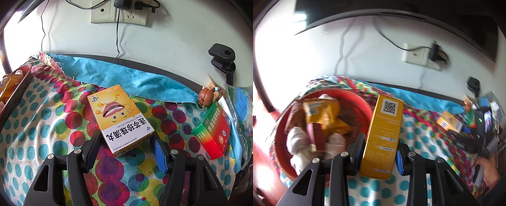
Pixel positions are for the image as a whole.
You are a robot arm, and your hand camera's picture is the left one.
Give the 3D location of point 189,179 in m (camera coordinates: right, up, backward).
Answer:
(0.088, -0.100, -0.087)

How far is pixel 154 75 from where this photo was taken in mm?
197

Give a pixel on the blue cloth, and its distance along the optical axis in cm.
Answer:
[126,76], 20.9 cm

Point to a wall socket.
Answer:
(121, 14)

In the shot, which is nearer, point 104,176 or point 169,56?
point 104,176

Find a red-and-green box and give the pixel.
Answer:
(213, 134)

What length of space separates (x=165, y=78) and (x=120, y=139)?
0.555 ft

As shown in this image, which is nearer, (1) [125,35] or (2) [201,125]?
(2) [201,125]

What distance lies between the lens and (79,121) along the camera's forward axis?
13.3 cm

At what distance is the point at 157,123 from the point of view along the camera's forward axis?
143 millimetres

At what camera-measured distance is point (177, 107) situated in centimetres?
16.8

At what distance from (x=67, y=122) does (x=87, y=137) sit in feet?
0.14

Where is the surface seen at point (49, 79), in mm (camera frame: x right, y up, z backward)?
(-201, 73, -190)

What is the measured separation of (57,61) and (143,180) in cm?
37.2

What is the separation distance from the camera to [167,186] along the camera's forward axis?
42 millimetres

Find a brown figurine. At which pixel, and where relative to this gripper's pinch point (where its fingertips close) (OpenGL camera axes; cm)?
[204, 96], offset (16.7, 6.0, -2.8)

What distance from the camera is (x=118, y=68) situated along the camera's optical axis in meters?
0.22

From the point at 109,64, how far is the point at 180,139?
229 millimetres

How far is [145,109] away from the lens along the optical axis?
15.8cm

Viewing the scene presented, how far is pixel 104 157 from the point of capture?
0.11 metres

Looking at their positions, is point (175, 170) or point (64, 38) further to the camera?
point (64, 38)

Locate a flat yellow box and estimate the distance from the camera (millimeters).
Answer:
[120, 120], 106 millimeters
